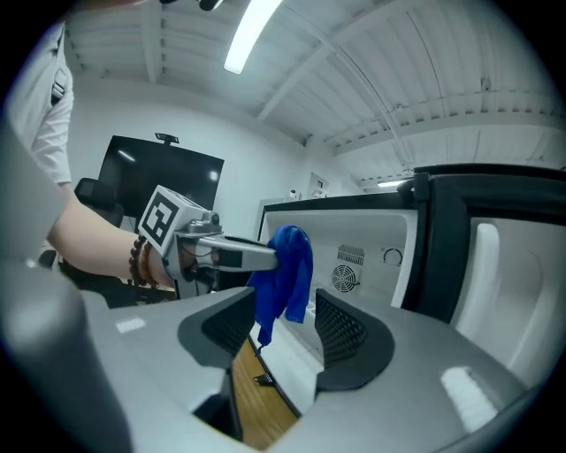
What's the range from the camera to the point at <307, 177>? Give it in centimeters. 209.7 centimeters
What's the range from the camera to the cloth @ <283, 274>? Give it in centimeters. 14.2 centimeters
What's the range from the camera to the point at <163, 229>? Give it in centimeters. 12.1 centimeters
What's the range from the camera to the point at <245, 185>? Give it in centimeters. 173.7 centimeters
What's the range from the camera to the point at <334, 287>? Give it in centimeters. 37.8 centimeters
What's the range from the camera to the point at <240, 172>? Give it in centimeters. 169.4 centimeters
